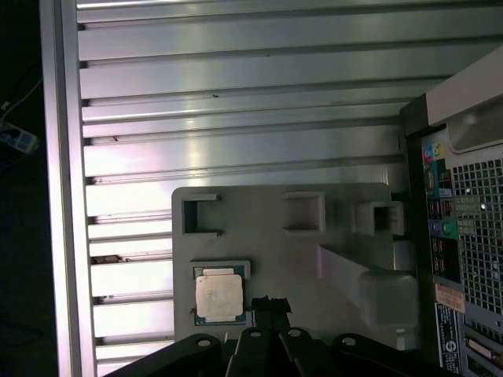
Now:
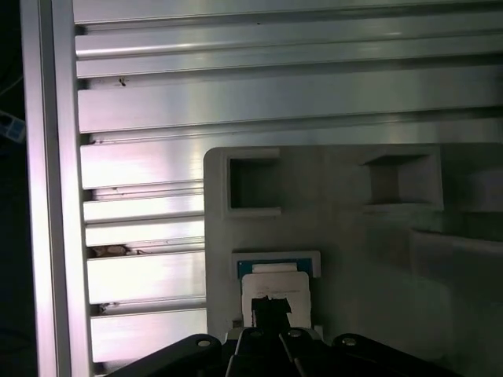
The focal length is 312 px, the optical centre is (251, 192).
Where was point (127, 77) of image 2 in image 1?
[119, 135]
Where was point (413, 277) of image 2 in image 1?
[319, 279]
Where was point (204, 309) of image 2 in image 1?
[172, 301]
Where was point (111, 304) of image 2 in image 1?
[107, 297]
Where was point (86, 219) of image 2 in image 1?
[90, 237]
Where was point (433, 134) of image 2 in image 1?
[337, 176]
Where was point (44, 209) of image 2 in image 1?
[61, 230]
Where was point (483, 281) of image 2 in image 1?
[340, 281]
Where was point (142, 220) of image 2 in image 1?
[129, 238]
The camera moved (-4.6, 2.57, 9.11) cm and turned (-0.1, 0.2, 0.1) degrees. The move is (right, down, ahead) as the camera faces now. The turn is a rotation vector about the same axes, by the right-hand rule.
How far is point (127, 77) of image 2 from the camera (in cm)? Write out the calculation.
Match in image 1: (119, 135)
Lens distortion: small
Without the rotation = (119, 135) rotated by (0.1, -0.2, -0.1) degrees = (118, 135)
Shift in y = 135 - 77 = 58 px
Pixels from centre = 135 - 192 = -57 px
Depth = (focal length * move down - pixels from centre * move ahead) / shift = (312 * 2.57 - (-57) * 9.11) / 58 = (801.84 - (-519.27)) / 58 = 1321.11 / 58 = 22.8 cm
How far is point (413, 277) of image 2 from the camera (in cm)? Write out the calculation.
Match in image 1: (319, 279)
Lens distortion: small
Without the rotation = (319, 279) rotated by (0.1, -0.2, -0.1) degrees = (318, 278)
Shift in x = 318 - 413 = -95 px
Pixels from centre = 318 - 251 = 67 px
Depth = (focal length * move right - pixels from centre * move ahead) / shift = (312 * (-4.6) - 67 * 9.11) / (-95) = (-1435.2 - 610.37) / (-95) = -2045.57 / (-95) = 21.5 cm
